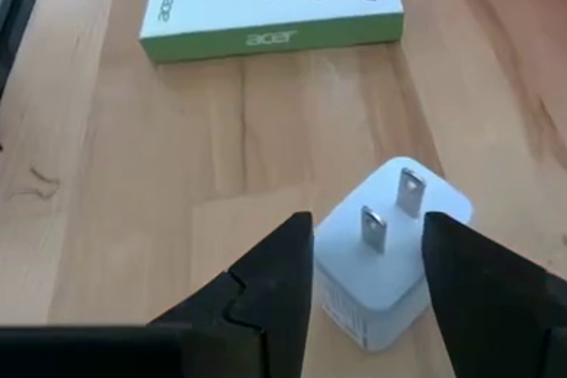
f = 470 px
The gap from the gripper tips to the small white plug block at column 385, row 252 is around 9 mm.
